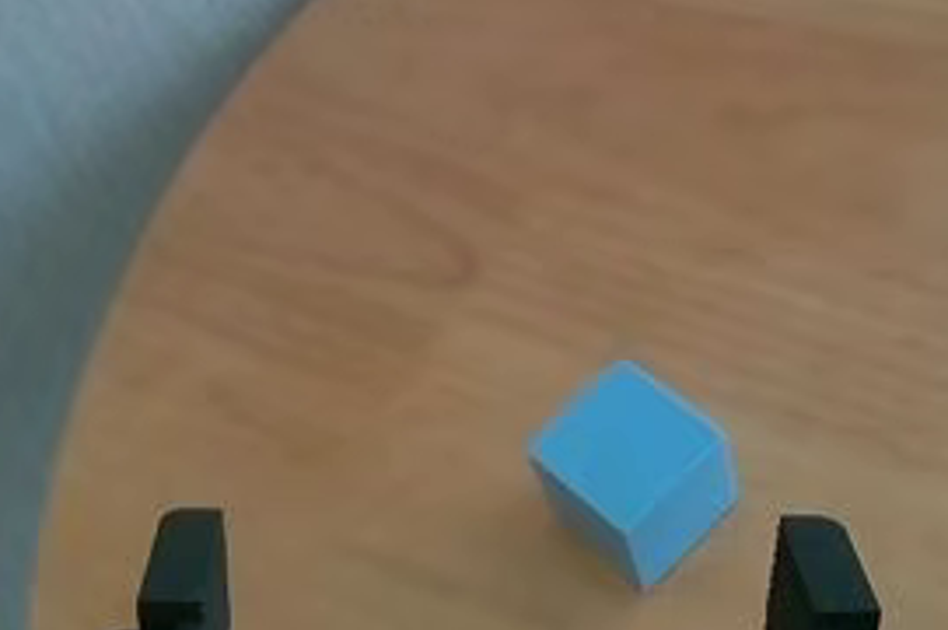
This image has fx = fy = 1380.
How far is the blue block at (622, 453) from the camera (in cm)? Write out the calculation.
Physical size ≈ 4.1 cm
Opposite edges: (571, 401), (704, 535)
Apparent size = √((704 - 571)² + (535 - 401)²) = 189 px
Depth = focal length · physical size / apparent size = 1380 · 4.1 / 189 = 29.9 cm
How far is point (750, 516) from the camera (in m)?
0.303
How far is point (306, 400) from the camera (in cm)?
35.7
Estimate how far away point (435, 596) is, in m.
0.311
